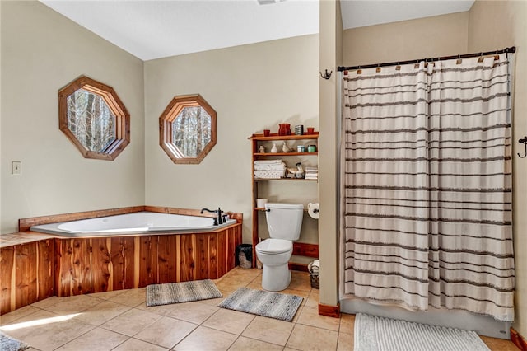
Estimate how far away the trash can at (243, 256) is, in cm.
347.9
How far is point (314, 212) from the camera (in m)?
3.15
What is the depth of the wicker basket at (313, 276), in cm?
285.5
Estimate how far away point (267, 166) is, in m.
3.35
